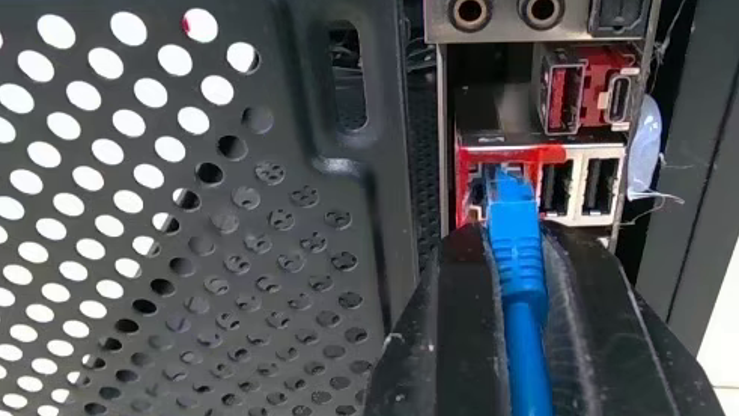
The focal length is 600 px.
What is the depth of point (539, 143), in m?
0.117
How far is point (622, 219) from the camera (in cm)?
13.0
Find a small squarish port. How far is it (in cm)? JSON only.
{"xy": [601, 169], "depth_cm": 11.9}
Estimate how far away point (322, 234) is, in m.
0.120
